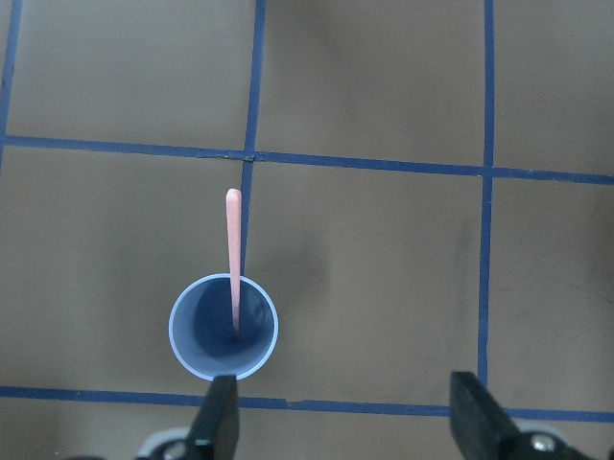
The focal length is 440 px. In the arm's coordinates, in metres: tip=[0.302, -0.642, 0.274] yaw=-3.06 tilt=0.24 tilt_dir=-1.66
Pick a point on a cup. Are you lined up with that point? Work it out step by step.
Cup: at (223, 331)
Going straight down, the gripper lands at: (311, 331)
Gap right in the picture: about -0.085 m
Gap up in the picture: about 0.003 m
Picture right, in the arm's axes = (cos(yaw), sin(yaw)) = (cos(-3.06), sin(-3.06)) = (-0.997, -0.082)
Picture up, in the arm's axes = (-sin(yaw), cos(yaw)) = (0.082, -0.997)
Move = gap right * picture right + gap up * picture up = -0.085 * (-0.997, -0.082) + 0.003 * (0.082, -0.997) = (0.085, 0.004) m
New position = tip + move = (0.302, -0.642) + (0.085, 0.004) = (0.387, -0.638) m
Length of the move = sqrt(0.085^2 + 0.004^2) = 0.085 m
Lined up (within 0.02 m)? 0.085 >= 0.02, so no
